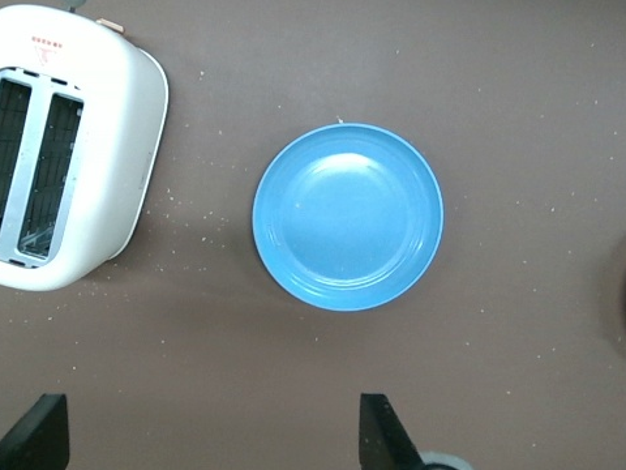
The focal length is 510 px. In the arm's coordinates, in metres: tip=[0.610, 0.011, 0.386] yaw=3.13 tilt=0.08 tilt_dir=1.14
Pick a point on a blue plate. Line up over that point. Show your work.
Blue plate: pixel (348, 203)
Going straight down, the gripper lands at: (249, 213)
Gap right in the picture ≈ 0.107 m
Gap up in the picture ≈ 0.011 m
Picture right, in the arm's axes = (cos(yaw), sin(yaw)) = (cos(3.13), sin(3.13)) = (-1.000, 0.012)
Picture up, in the arm's axes = (-sin(yaw), cos(yaw)) = (-0.012, -1.000)
Move = gap right · picture right + gap up · picture up = 0.107 · (-1.000, 0.012) + 0.011 · (-0.012, -1.000) = (-0.107, -0.010) m
Goal = tip + move = (0.610, 0.011) + (-0.107, -0.010) = (0.503, 0.001) m
Length of the move = √((-0.107)² + (-0.010)²) = 0.107 m
Lined up before the move (within 0.02 m)? 0.107 ≥ 0.02, so no
